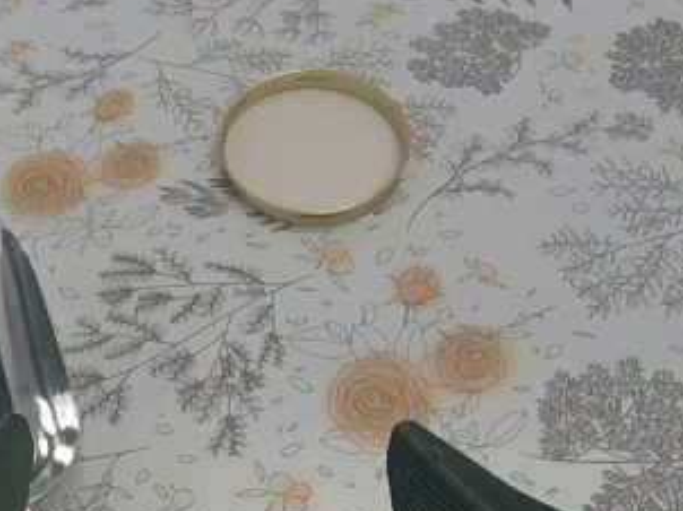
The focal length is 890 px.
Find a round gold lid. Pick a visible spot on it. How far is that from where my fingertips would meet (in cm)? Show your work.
Where the fingertips would meet: pixel (202, 439), depth ≈ 14.9 cm
Round gold lid: pixel (310, 141), depth ≈ 40.9 cm
Ahead = object depth − fingertip depth = 40.9 − 14.9 = 26.0 cm
Right of the fingertips ≈ 4.8 cm
Down from the fingertips ≈ -10.6 cm
Straight-line distance = √(ahead² + right² + down²) = √(26.0² + 4.8² + (-10.6)²) = 28.5 cm
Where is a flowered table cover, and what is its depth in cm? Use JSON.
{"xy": [652, 272], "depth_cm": 36.6}
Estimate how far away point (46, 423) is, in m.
0.33
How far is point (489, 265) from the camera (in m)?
0.37
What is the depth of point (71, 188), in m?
0.41
